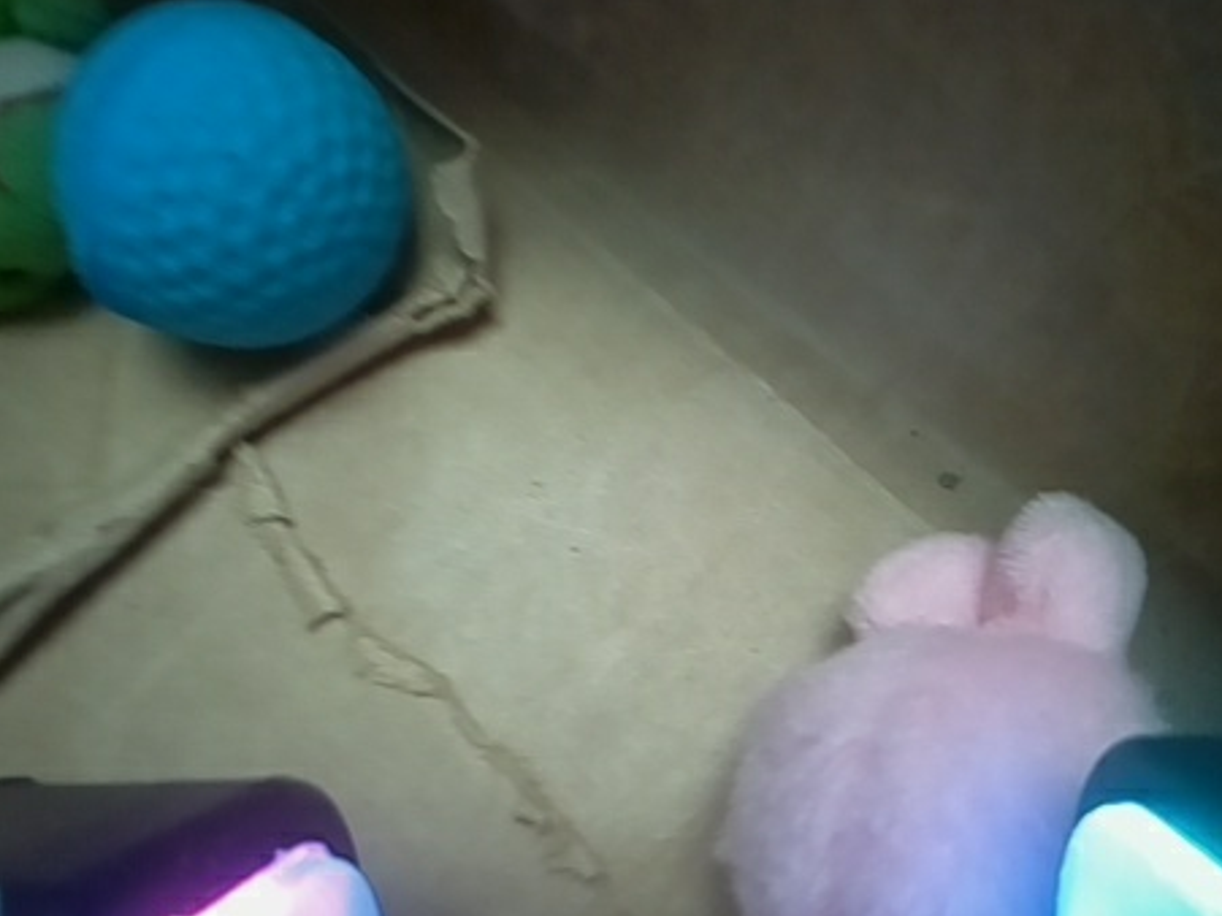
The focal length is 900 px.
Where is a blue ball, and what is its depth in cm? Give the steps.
Position in the image: (237, 196)
Endpoints: (58, 173), (407, 173)
Apparent size = 407 - 58 = 349 px
Real size ~ 3.9 cm
Depth = focal length * real size / apparent size = 900 * 3.9 / 349 = 10.1 cm
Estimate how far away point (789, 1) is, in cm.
11.0
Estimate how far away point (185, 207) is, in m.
0.09
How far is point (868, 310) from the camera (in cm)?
12.7
